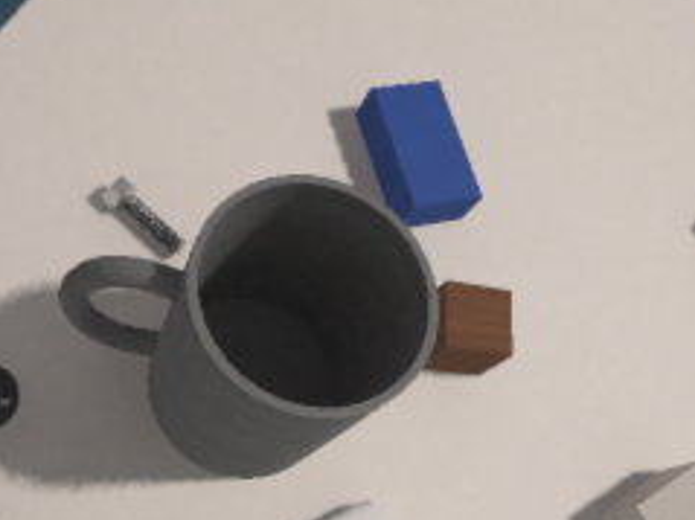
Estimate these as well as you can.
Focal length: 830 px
The bolt seen at (x=146, y=216) has a depth from the camera of 33.7 cm.
The mug seen at (x=280, y=315) has a depth from the camera of 34.4 cm.
The camera is separated from pixel (x=629, y=222) by 43.1 cm.
